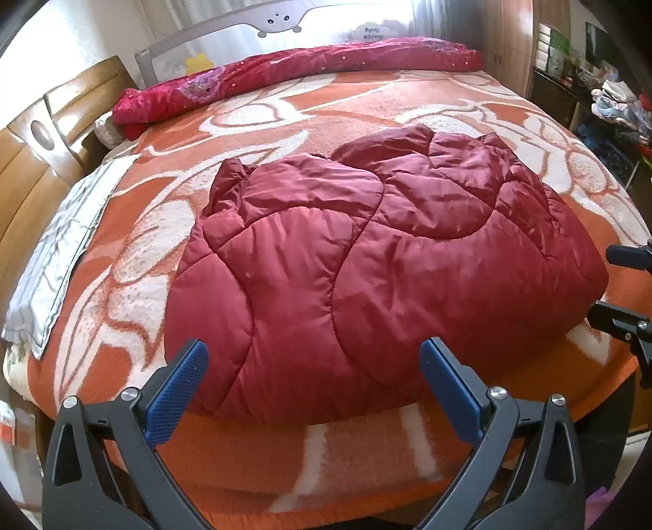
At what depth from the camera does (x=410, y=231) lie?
0.619 ft

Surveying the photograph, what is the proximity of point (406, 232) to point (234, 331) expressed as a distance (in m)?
0.153

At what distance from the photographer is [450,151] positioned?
0.247m

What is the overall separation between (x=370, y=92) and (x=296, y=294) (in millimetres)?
730

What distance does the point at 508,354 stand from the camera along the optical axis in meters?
0.146

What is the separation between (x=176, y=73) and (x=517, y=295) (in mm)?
1940

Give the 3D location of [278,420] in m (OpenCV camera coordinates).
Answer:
(-0.025, 0.110, 0.155)

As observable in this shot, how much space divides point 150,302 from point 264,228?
234 mm

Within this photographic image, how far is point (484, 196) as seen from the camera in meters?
0.197

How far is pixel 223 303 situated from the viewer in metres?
0.189

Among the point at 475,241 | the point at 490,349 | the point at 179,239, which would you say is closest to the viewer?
the point at 490,349

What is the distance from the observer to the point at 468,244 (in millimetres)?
170

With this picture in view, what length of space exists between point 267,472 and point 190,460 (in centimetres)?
8.9

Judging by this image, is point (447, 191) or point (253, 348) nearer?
point (253, 348)

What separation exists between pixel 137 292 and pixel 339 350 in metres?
0.346

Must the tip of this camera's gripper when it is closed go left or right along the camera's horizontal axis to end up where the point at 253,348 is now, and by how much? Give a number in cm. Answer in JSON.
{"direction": "left", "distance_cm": 4.2}

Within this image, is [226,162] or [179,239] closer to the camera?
[226,162]

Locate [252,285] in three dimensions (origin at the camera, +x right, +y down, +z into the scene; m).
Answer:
(-0.048, 0.015, 0.194)

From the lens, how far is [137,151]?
0.708 m

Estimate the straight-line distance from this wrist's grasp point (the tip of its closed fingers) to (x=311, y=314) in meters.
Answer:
0.038

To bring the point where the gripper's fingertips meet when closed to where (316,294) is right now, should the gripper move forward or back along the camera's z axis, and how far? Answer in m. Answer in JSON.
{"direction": "forward", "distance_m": 0.044}

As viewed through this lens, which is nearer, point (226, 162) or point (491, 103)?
point (226, 162)

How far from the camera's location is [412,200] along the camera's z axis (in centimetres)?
20.6

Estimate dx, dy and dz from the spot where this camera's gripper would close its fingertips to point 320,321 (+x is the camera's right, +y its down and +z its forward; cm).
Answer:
(0.5, 0.1, 3.4)

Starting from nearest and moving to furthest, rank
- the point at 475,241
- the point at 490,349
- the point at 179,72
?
the point at 490,349
the point at 475,241
the point at 179,72

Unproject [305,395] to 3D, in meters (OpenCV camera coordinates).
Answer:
(-0.005, 0.084, 0.150)

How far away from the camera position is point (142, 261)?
14.71 inches
